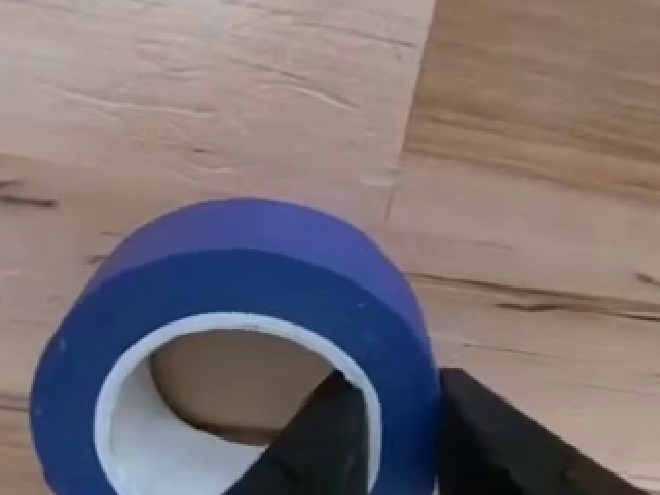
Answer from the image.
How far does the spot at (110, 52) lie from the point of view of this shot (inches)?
roughly 4.3 in
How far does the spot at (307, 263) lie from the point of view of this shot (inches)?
roughly 3.7 in
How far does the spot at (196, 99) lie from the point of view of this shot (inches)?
roughly 4.4 in
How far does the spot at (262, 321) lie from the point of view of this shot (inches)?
roughly 3.7 in
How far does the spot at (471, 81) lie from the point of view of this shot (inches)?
roughly 4.3 in
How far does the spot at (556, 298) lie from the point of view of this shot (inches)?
roughly 4.7 in
